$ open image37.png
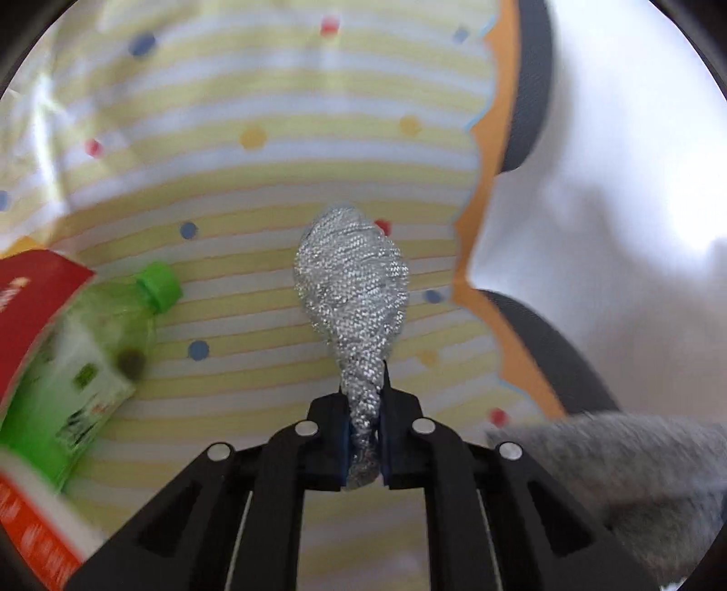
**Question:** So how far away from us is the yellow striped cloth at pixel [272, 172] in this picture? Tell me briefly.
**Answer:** Roughly 14.0 centimeters from the viewpoint.

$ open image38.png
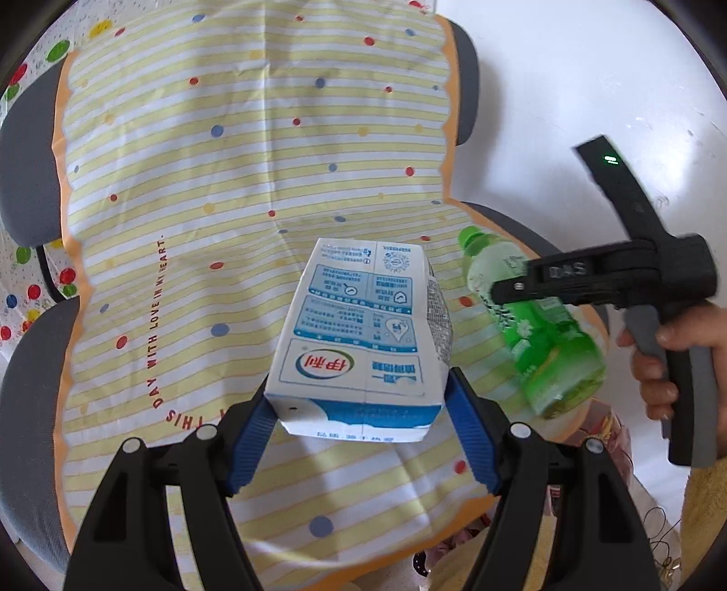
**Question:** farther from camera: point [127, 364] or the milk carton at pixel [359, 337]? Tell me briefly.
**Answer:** It's point [127, 364].

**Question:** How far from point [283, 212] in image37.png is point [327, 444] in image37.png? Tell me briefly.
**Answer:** Estimated: 13.3 centimeters.

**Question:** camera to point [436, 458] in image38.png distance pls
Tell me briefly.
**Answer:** That's 15.8 centimeters.

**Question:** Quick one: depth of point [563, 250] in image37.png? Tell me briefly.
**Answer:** 38.8 centimeters or so.

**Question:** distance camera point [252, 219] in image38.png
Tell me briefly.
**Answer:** It's 32.6 centimeters away.

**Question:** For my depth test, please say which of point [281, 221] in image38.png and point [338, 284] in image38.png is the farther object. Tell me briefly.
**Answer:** Point [281, 221] in image38.png lies farther out.

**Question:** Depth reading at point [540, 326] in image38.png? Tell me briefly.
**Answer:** Close to 17.6 centimeters.

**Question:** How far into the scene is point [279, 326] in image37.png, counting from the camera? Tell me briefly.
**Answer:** 17.8 centimeters, roughly.

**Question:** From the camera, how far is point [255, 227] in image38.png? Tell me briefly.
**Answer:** I'd say 32.3 centimeters.

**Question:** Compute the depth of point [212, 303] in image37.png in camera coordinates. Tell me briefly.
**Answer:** Estimated at 16.7 centimeters.

